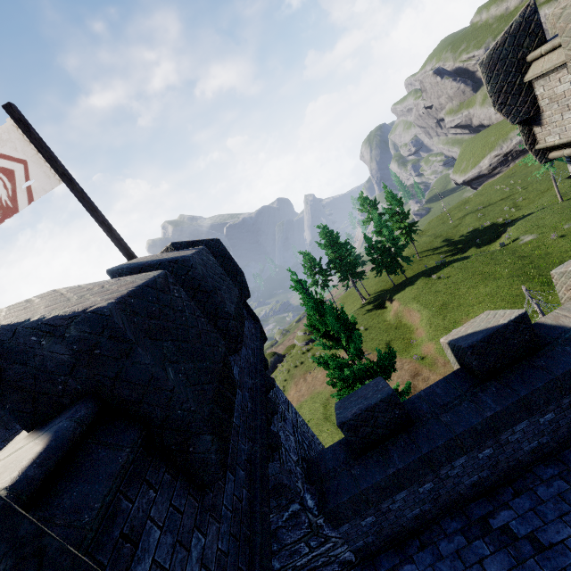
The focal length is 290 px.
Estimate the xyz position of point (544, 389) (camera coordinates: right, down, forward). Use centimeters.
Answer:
(476, 191, 524)

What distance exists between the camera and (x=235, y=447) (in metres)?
3.47

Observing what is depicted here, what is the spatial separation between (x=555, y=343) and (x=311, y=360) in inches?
1342

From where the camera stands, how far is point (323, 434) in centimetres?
2622

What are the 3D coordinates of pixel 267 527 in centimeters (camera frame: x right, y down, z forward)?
(-21, 275, 324)

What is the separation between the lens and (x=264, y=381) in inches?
239

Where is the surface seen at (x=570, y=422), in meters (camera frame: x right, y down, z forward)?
(5.50, 2.64, 5.50)

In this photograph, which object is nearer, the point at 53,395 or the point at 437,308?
the point at 53,395

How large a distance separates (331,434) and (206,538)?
86.1 ft

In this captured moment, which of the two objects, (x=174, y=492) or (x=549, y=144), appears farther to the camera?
(x=549, y=144)

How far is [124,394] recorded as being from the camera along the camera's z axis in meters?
2.24

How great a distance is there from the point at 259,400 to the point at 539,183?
192 feet

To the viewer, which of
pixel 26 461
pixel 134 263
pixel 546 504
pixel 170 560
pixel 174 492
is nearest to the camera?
pixel 26 461

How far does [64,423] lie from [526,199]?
57.3 m

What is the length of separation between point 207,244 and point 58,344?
5.44 meters

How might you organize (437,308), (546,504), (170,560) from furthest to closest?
1. (437,308)
2. (546,504)
3. (170,560)

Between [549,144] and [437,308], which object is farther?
[437,308]

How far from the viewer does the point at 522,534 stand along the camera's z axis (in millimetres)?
4984

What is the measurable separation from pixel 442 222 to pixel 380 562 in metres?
58.4

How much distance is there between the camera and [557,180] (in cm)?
4178

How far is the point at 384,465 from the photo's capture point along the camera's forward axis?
5594 millimetres

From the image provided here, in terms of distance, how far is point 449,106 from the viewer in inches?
3105

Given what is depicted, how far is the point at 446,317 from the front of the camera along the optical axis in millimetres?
27578
